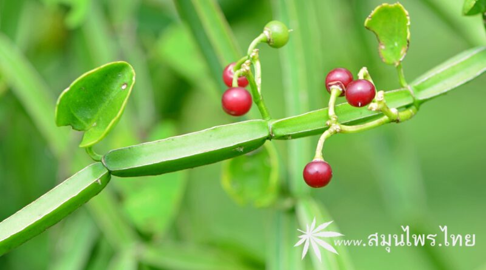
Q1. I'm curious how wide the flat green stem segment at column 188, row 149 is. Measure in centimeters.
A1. ~1.0 cm

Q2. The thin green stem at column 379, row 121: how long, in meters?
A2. ~0.024 m

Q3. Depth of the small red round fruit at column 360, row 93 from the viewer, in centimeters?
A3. ~27.6 cm

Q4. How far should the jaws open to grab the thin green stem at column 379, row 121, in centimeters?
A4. ~0.2 cm

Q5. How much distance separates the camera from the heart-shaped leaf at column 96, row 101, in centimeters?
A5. ~28.1 cm

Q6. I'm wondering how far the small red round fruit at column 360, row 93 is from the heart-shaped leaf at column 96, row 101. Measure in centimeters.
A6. ~7.8 cm

